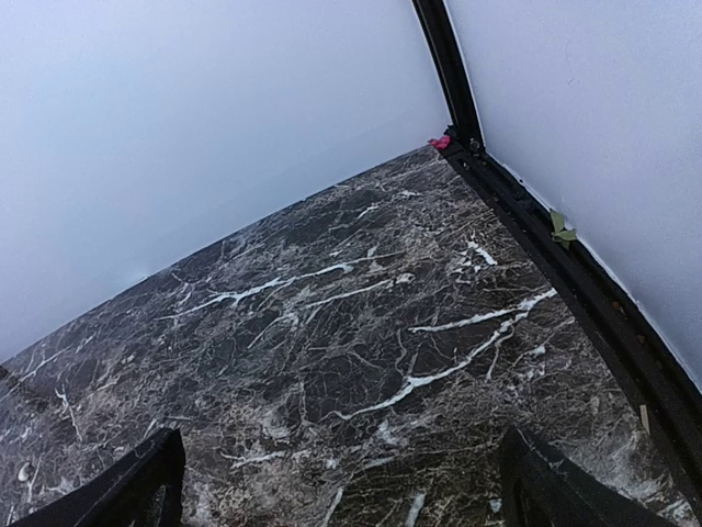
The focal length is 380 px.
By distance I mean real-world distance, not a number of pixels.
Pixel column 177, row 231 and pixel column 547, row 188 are 511 mm apart.
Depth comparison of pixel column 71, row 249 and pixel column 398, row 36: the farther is pixel column 71, row 249.
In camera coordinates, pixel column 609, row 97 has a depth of 189 mm.
